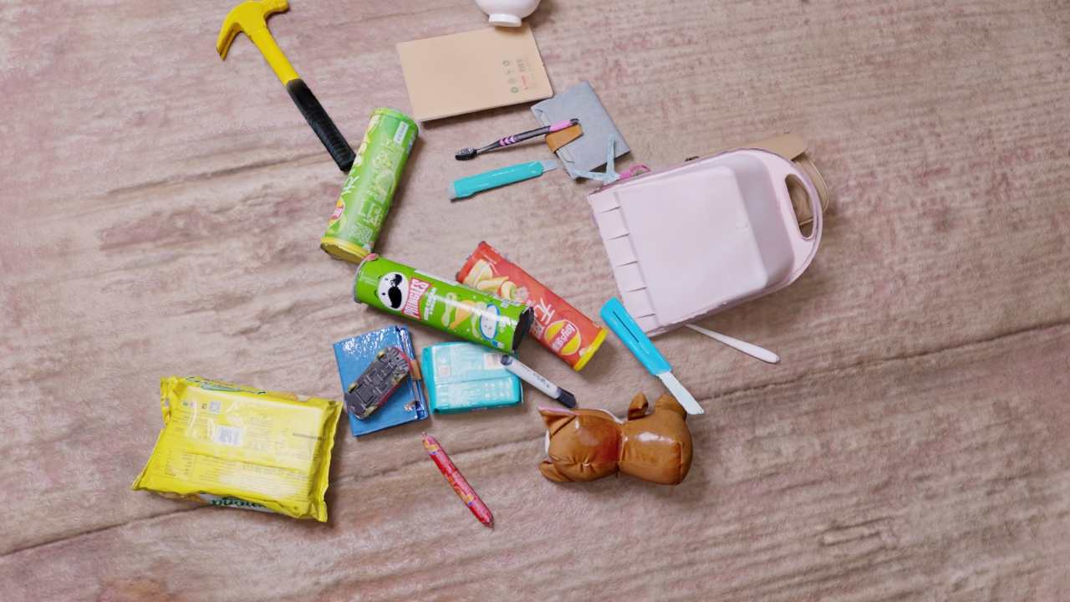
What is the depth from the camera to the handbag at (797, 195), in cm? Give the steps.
Opposite edges: (757, 141), (810, 223)
Physical span across the view ~ 14.1 cm
Apparent span = sqrt((810 - 757)**2 + (223 - 141)**2) = 98 px
Focal length ~ 770 px
Distance = focal length * physical span / apparent span = 770 * 14.1 / 98 = 110.8 cm
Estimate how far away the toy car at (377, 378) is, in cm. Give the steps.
Opposite edges: (404, 353), (348, 412)
Physical span across the view ~ 10.6 cm
Apparent span = sqrt((404 - 348)**2 + (412 - 353)**2) = 81 px
Distance = focal length * physical span / apparent span = 770 * 10.6 / 81 = 100.8 cm
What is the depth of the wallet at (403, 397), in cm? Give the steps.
Opposite edges: (368, 332), (391, 427)
Physical span across the view ~ 13.1 cm
Apparent span = sqrt((391 - 368)**2 + (427 - 332)**2) = 98 px
Distance = focal length * physical span / apparent span = 770 * 13.1 / 98 = 102.9 cm
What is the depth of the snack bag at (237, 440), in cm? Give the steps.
Opposite edges: (131, 486), (327, 518)
Physical span across the view ~ 25.4 cm
Apparent span = sqrt((327 - 131)**2 + (518 - 486)**2) = 199 px
Distance = focal length * physical span / apparent span = 770 * 25.4 / 199 = 98.3 cm
